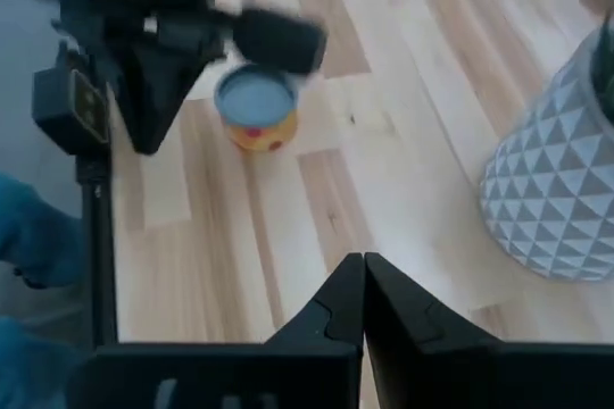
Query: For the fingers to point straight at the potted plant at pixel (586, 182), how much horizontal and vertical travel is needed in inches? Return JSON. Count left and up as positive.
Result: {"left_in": -4.8, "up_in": 0.0}
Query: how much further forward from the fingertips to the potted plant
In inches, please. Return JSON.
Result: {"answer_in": 3.5}
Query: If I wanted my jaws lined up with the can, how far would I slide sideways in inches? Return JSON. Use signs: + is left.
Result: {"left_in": 2.4}
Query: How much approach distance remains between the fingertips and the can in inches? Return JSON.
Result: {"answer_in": 6.9}
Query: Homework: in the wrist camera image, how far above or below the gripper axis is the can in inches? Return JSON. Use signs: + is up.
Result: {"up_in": 1.5}
